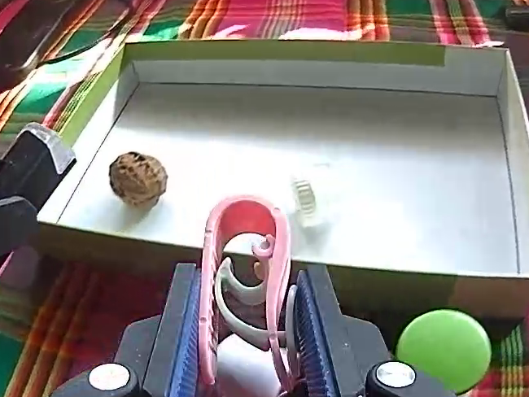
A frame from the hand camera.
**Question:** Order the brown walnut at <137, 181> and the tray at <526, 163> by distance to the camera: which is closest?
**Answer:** The tray.

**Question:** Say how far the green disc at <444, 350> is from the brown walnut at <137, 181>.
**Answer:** ~16.0 centimeters.

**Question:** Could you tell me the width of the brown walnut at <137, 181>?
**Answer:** ~3.0 centimeters.

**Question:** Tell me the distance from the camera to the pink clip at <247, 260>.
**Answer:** ~12.2 centimeters.

